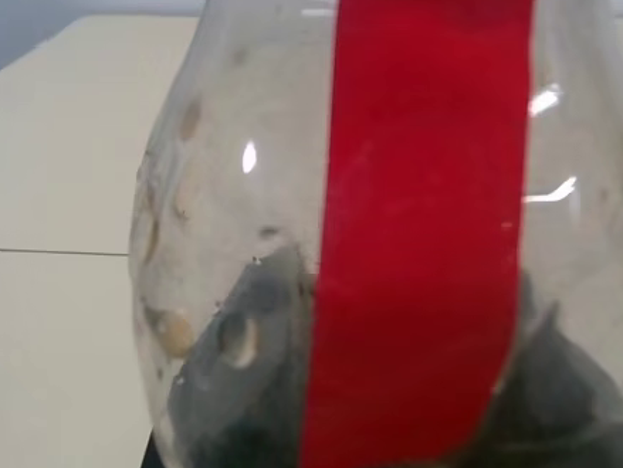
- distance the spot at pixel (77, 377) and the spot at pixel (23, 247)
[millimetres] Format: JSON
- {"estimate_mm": 112}
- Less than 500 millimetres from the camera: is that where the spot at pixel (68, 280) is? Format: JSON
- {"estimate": true}
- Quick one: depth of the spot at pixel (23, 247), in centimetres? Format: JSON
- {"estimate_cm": 29.6}
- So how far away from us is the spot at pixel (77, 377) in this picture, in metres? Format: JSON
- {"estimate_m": 0.217}
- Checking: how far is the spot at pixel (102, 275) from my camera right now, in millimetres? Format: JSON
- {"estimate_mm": 269}
